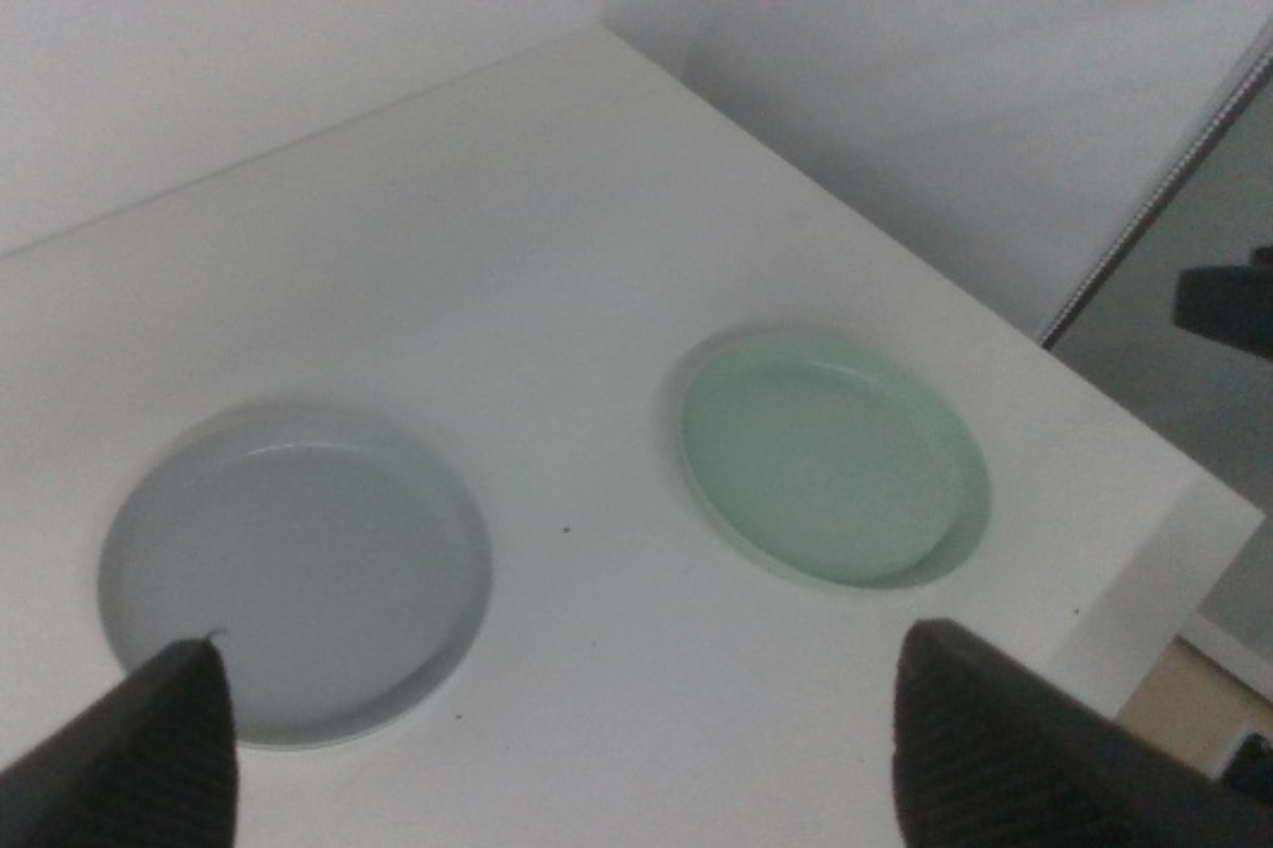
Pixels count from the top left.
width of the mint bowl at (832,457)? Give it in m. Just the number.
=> 0.197
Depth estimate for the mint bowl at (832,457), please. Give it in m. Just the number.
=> 0.648
